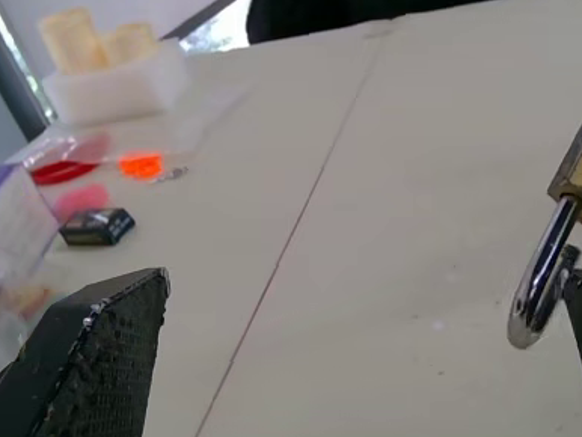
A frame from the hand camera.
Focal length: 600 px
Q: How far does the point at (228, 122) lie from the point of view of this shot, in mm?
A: Roughly 563 mm
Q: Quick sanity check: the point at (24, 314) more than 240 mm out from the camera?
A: Yes
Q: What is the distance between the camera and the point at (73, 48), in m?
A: Roughly 0.618 m
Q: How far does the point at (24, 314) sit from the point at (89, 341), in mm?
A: Roughly 286 mm
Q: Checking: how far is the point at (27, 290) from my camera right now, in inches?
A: Roughly 13.3 in
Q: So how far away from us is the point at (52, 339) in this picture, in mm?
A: Roughly 70 mm
